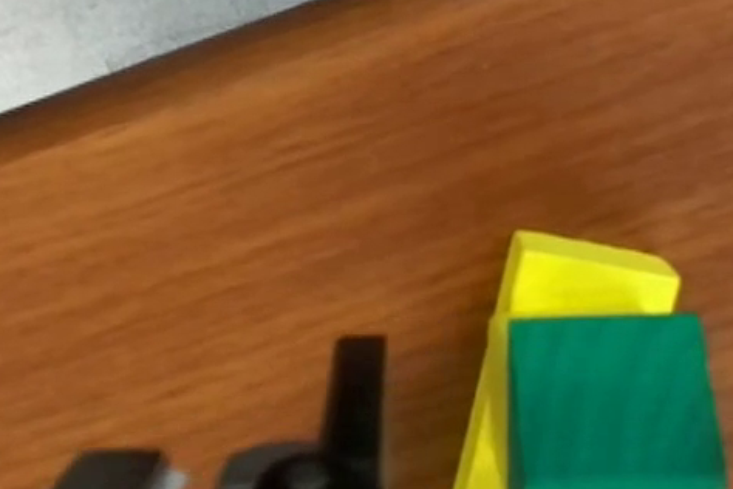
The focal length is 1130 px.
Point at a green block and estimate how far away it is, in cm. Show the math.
Pixel: (611, 429)
Opposite edges: (508, 433), (718, 428)
Span in the image = √((718 − 508)² + (433 − 428)²) = 210 px
Physical span ≈ 3.3 cm
Distance from the camera = focal length × physical span / span in the image = 1130 × 3.3 / 210 = 17.8 cm
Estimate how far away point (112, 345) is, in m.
0.219
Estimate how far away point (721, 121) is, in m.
0.209
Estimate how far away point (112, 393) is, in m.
0.222
